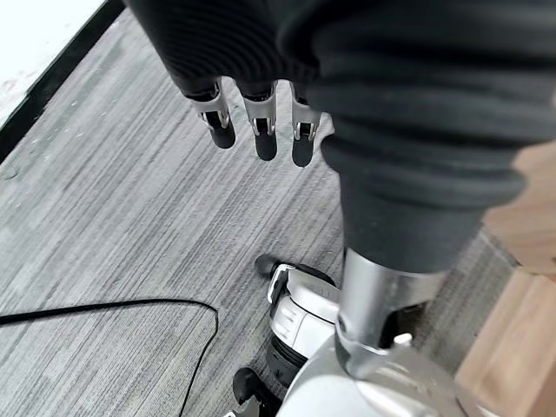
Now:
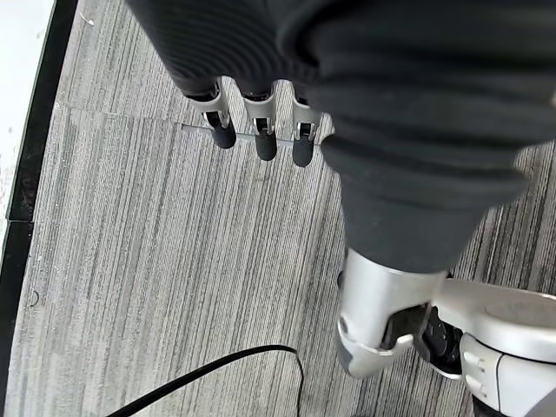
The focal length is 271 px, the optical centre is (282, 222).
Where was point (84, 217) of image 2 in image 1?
[94, 123]
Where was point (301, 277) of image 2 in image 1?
[253, 244]
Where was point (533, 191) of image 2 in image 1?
hidden
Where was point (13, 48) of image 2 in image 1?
out of view
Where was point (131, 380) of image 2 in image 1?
[69, 276]
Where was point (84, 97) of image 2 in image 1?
[140, 33]
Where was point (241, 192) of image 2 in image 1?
[234, 161]
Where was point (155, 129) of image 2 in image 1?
hidden
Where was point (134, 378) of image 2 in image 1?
[72, 274]
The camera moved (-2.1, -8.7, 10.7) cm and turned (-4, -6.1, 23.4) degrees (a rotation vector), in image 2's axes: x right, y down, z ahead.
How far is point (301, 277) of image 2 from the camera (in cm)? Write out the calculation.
Match in image 1: (253, 244)
Lens distortion: small
Without the rotation = (253, 244) rotated by (4, 6.1, -23.4) degrees = (288, 229)
Disparity in y = 229 - 277 = -48 px
Pixels from centre = 229 - 222 = 7 px
Depth = (focal length * move down - pixels from centre * move ahead) / disparity = (271 * (-8.7) - 7 * 10.7) / (-48) = (-2357.7 - 74.9) / (-48) = -2432.6 / (-48) = 50.7 cm
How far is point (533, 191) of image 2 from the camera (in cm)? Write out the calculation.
Match in image 1: hidden, so can't triangulate
Estimated depth ≈ 43.9 cm
